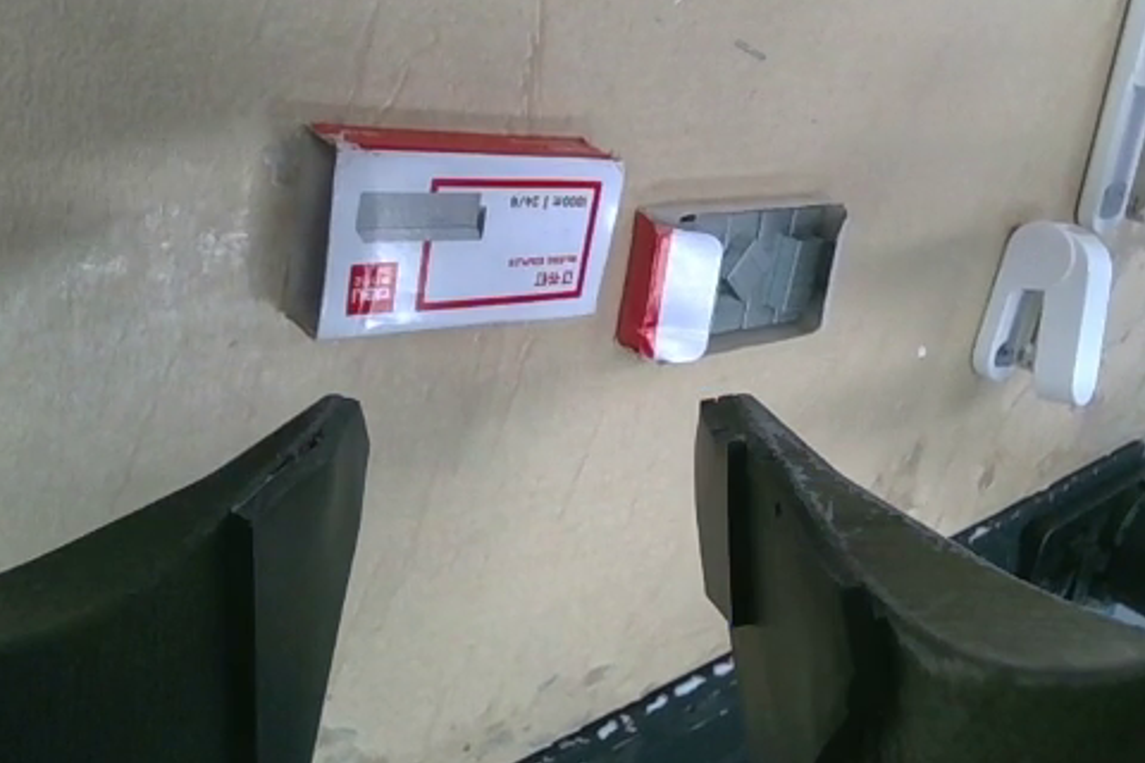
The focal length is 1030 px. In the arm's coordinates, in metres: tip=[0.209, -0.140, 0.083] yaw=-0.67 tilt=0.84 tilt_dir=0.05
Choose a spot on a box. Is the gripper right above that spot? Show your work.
Box: at (466, 220)
Where the gripper would land: (350, 299)
Offset right in the image ≈ 0.026 m
Offset up in the image ≈ 0.011 m
Image right, in the arm's axes = (cos(yaw), sin(yaw)) = (cos(-0.67), sin(-0.67)) = (0.784, -0.621)
Image up, in the arm's axes = (-sin(yaw), cos(yaw)) = (0.621, 0.784)
Move = offset right × image right + offset up × image up = 0.026 × (0.784, -0.621) + 0.011 × (0.621, 0.784) = (0.027, -0.008) m
Target = tip + move = (0.209, -0.140) + (0.027, -0.008) = (0.236, -0.148) m
Distance to move = √(0.027² + (-0.008)²) = 0.028 m
Lined up (within 0.02 m)? 0.028 ≥ 0.02, so no
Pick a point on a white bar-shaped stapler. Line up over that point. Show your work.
White bar-shaped stapler: at (1055, 275)
Where the gripper would land: (350, 299)
Offset right in the image ≈ 0.277 m
Offset up in the image ≈ -0.057 m (as if seen from straight overhead; perspective puts the point's pixel above the landing spot)
Image right, in the arm's axes = (cos(yaw), sin(yaw)) = (cos(-0.67), sin(-0.67)) = (0.784, -0.621)
Image up, in the arm's axes = (-sin(yaw), cos(yaw)) = (0.621, 0.784)
Move = offset right × image right + offset up × image up = 0.277 × (0.784, -0.621) + (-0.057) × (0.621, 0.784) = (0.182, -0.217) m
Target = tip + move = (0.209, -0.140) + (0.182, -0.217) = (0.391, -0.357) m
Distance to move = √(0.182² + (-0.217)²) = 0.283 m
Lined up already (within 0.02 m)? 0.283 ≥ 0.02, so no
